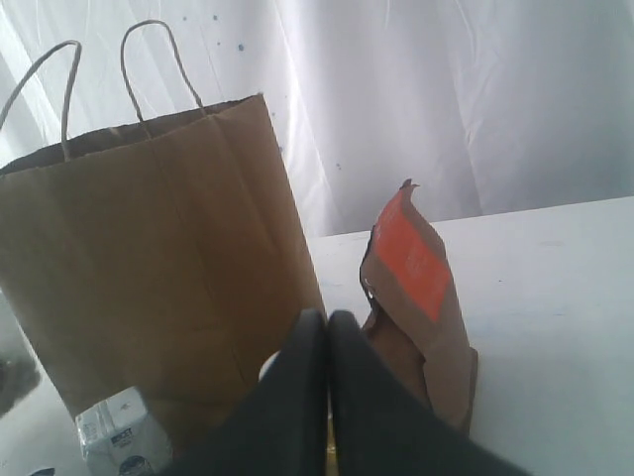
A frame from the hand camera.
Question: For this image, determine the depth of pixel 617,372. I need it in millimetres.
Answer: Roughly 376 mm from the viewpoint.

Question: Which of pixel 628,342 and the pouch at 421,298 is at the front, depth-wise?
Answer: It looks like the pouch at 421,298 is nearer.

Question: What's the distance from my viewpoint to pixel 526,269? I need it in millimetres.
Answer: 542 mm or so.

